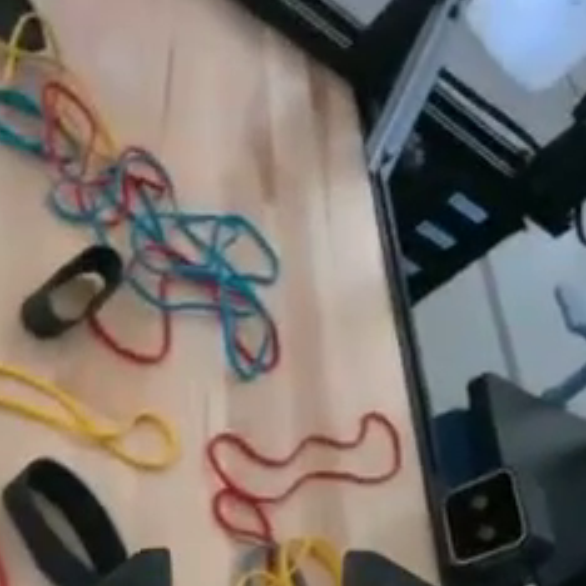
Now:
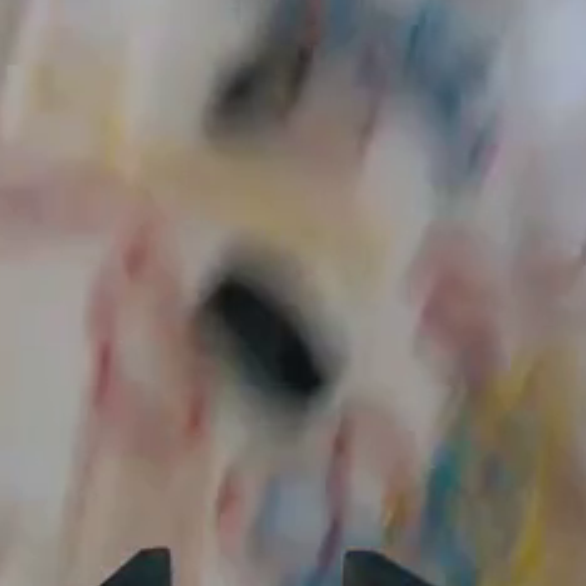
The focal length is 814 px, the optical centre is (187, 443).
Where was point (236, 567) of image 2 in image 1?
out of view
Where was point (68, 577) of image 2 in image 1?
out of view
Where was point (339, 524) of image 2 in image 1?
out of view
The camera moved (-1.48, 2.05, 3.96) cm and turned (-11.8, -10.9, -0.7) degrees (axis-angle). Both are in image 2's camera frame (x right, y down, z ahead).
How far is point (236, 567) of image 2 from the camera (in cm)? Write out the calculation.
In image 1: out of view, so can't triangulate
Estimated depth ≈ 22.9 cm
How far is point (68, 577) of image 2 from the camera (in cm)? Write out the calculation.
In image 1: out of view, so can't triangulate
Estimated depth ≈ 20.7 cm
